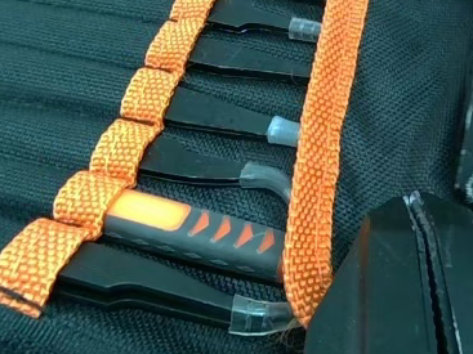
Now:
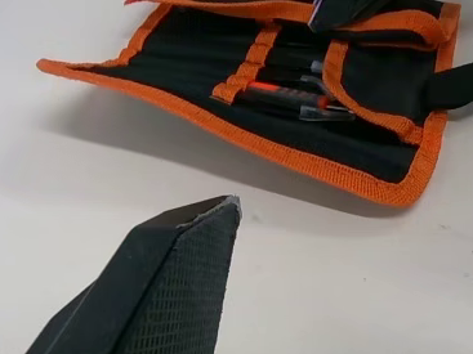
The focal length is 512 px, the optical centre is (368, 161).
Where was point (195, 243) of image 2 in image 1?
on the gripper
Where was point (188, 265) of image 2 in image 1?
on the gripper
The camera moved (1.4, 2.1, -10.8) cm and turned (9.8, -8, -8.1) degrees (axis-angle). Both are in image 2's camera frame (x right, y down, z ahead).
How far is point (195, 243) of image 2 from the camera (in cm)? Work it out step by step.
Match in image 1: it moves with the camera, so can't triangulate
Estimated depth ≈ 7.7 cm
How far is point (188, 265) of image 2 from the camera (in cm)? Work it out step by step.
Match in image 1: it moves with the camera, so can't triangulate
Estimated depth ≈ 7.5 cm
